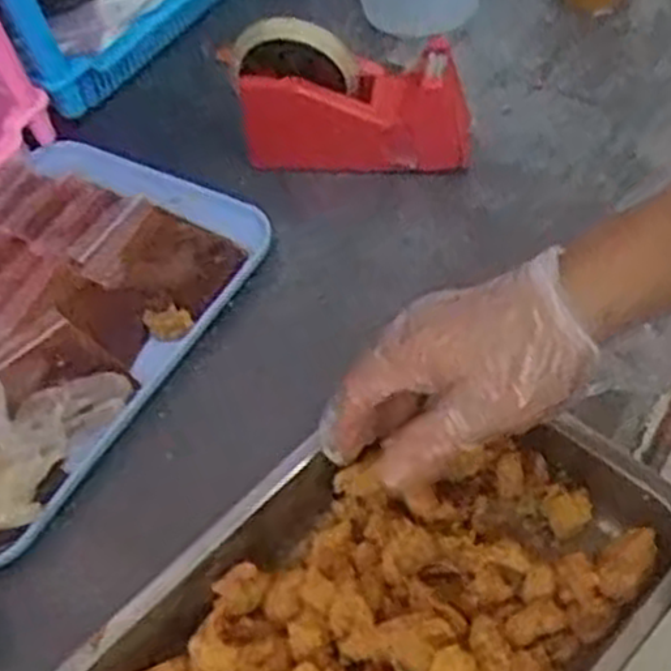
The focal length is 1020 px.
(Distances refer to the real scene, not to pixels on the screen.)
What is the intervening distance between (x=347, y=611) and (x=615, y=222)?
22.9cm

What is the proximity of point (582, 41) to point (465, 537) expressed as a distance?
478mm

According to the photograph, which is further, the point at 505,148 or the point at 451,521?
the point at 505,148

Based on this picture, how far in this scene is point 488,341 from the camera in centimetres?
46.9

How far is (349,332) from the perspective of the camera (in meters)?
0.697

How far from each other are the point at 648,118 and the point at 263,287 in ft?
1.069

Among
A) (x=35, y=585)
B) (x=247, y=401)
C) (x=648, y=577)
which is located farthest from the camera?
(x=247, y=401)

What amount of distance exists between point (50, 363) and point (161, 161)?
209 mm

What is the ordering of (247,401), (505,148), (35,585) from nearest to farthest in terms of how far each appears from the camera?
(35,585) → (247,401) → (505,148)

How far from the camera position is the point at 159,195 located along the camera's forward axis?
76.5cm

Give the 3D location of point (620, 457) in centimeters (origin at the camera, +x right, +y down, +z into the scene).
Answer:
(15.3, 6.6, 53.3)

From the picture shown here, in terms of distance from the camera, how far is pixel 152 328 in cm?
69.5

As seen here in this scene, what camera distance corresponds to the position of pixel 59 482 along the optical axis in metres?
0.632

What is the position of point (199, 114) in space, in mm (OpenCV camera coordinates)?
(-111, -185, 886)

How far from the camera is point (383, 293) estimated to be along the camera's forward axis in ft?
2.329

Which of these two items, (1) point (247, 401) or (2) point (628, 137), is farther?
(2) point (628, 137)

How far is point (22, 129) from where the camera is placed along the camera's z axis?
0.774m

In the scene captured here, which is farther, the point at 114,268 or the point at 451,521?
the point at 114,268

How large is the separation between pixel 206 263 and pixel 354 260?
10.5 centimetres

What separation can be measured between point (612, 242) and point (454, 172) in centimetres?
31.4

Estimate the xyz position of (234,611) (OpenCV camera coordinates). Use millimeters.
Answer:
(-52, 146, 552)

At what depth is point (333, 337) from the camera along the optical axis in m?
0.695

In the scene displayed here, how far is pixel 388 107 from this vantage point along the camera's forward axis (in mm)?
731
